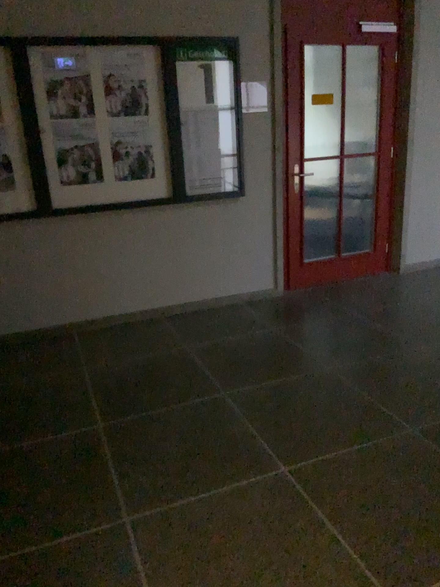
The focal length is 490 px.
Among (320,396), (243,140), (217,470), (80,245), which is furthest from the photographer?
(243,140)

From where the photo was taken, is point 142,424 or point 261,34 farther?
point 261,34

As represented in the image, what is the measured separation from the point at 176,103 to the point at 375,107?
5.99 feet

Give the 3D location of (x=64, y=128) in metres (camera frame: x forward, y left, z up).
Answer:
(3.31, 1.05, 1.07)

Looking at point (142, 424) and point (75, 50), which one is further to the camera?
point (75, 50)

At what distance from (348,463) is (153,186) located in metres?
2.41

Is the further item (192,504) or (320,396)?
(320,396)

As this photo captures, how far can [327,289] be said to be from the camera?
4.32 metres

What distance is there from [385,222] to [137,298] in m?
2.36

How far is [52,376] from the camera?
9.78 ft

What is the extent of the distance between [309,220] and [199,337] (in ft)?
5.18

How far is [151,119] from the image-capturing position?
3.50 m

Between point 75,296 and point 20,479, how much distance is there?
175 centimetres

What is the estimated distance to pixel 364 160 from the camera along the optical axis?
4.37m

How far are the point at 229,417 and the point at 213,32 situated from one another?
2684mm

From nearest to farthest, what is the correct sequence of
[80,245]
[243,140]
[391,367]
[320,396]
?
[320,396] < [391,367] < [80,245] < [243,140]

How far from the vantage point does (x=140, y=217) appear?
3.68m

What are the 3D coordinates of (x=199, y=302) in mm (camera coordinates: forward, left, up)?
(4020, 161, -128)

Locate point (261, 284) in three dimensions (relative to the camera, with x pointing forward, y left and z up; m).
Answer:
(4.18, -0.36, 0.02)

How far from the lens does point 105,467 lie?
83.9 inches

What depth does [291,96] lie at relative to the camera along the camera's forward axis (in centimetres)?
390

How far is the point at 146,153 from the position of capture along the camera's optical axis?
3562mm

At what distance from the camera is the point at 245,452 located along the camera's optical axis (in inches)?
86.9
